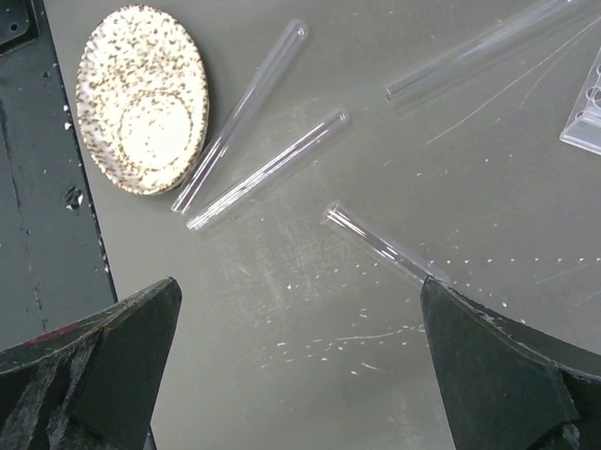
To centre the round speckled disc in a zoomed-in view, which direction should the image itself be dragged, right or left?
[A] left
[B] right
B
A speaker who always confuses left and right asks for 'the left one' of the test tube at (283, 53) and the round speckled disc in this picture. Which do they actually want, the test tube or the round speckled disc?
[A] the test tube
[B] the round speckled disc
A
